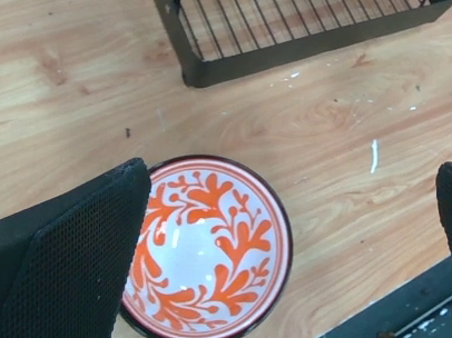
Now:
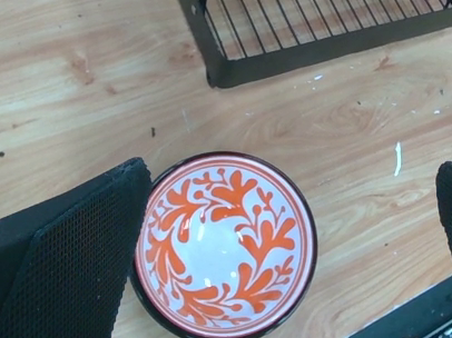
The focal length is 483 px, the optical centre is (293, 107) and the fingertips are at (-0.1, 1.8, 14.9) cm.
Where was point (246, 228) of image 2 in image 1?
[222, 229]
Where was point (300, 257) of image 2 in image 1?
[275, 258]
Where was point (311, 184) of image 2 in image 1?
[288, 182]
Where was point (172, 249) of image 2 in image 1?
[147, 253]
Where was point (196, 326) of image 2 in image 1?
[172, 331]
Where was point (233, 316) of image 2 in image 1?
[209, 319]
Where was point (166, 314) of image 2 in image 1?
[141, 320]
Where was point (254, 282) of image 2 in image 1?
[230, 284]
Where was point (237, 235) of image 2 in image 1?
[213, 236]
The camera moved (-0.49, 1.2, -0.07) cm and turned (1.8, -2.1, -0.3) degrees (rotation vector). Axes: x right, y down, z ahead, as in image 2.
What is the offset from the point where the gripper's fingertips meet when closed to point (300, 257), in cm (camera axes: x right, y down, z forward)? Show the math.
Match in image 1: (275, 258)
Lens distortion: small
With the camera's turn undone = (275, 258) rotated by (-1.8, 2.1, 0.3) degrees = (292, 275)
Disparity in y = 275 - 257 = 18 px
Pixels from centre = 275 - 107 = 168 px
Depth = (focal length * move down - pixels from centre * move ahead) / disparity = (483 * 1.2 - 168 * (-0.07)) / 18 = (579.6 - (-11.76)) / 18 = 591.36 / 18 = 32.9 cm
Right of the camera = (x - centre x) * depth / focal length = (300 - 293) * 32.9 / 483 = 0.5 cm
Down from the camera = (y - centre y) * depth / focal length = (257 - 107) * 32.9 / 483 = 10.2 cm
Offset = (right, down, depth) - fingertips = (0.5, 10.2, 32.9) - (-0.1, 1.8, 14.9) = (0.6, 8.4, 18.0) cm
Is that point where the fingertips would close? no
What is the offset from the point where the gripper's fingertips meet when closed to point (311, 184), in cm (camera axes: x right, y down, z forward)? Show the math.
Match in image 1: (288, 182)
Lens distortion: small
With the camera's turn undone = (288, 182) rotated by (-1.8, 2.1, 0.3) degrees = (305, 198)
Disparity in y = 198 - 184 = 14 px
Pixels from centre = 198 - 107 = 91 px
Depth = (focal length * move down - pixels from centre * move ahead) / disparity = (483 * 1.2 - 91 * (-0.07)) / 14 = (579.6 - (-6.37)) / 14 = 585.97 / 14 = 41.9 cm
Right of the camera = (x - centre x) * depth / focal length = (311 - 293) * 41.9 / 483 = 1.6 cm
Down from the camera = (y - centre y) * depth / focal length = (184 - 107) * 41.9 / 483 = 6.7 cm
Offset = (right, down, depth) - fingertips = (1.6, 6.7, 41.9) - (-0.1, 1.8, 14.9) = (1.7, 4.9, 27.0) cm
Is that point where the fingertips would close? no
